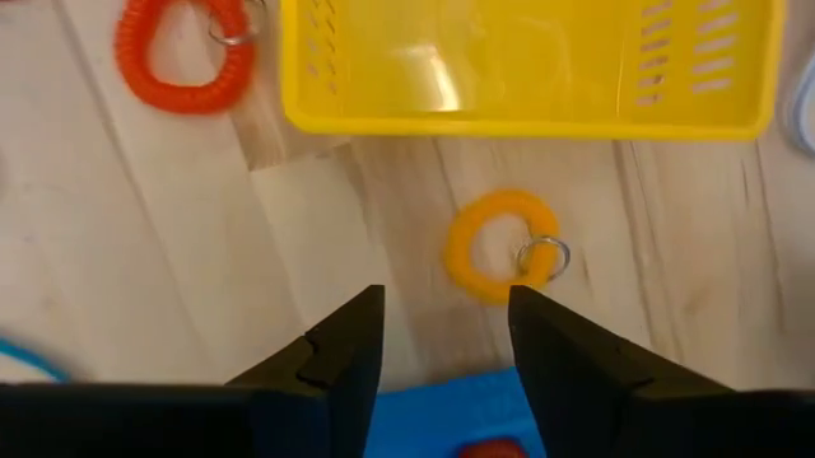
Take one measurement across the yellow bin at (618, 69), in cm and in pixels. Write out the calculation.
Real size ≈ 15.2 cm
Edges: (283, 69), (776, 69)
Size in the image = 776 − 283 = 493 px
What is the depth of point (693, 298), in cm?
20.3
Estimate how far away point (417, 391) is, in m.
0.188
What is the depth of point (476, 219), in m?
0.185
